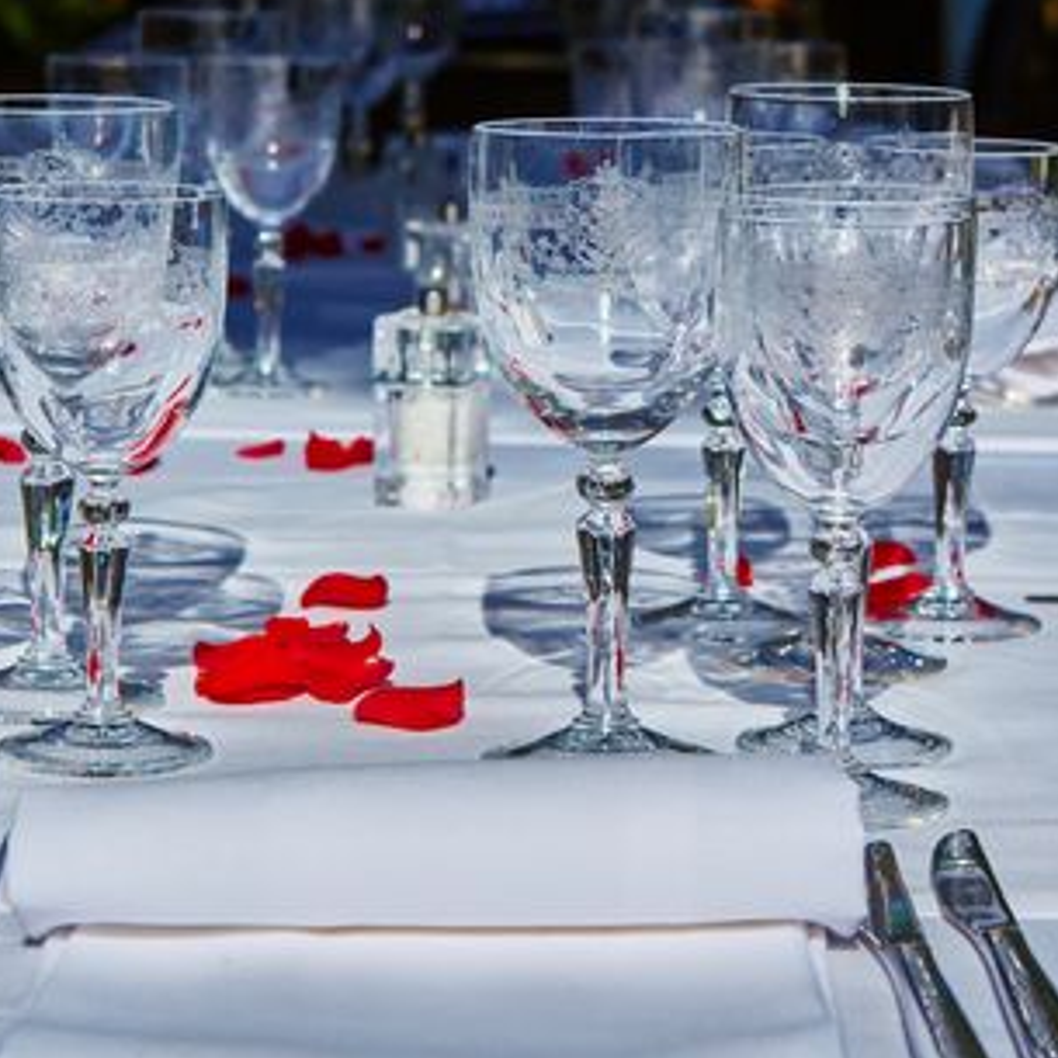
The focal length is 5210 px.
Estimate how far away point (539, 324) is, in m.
1.679
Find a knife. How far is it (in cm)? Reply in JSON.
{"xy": [924, 1000], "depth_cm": 142.1}
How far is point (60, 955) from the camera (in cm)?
143.8
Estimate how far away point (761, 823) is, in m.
1.468
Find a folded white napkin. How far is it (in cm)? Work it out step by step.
Pixel: (435, 945)
Edges: (53, 959), (858, 917)
Size in pixels = √((858 − 53)² + (959 − 917)²) = 806 px
Physical size ≈ 22.3 cm
Distance from the camera = focal length × physical size / size in pixels = 5210 × 22.3 / 806 = 144.1 cm
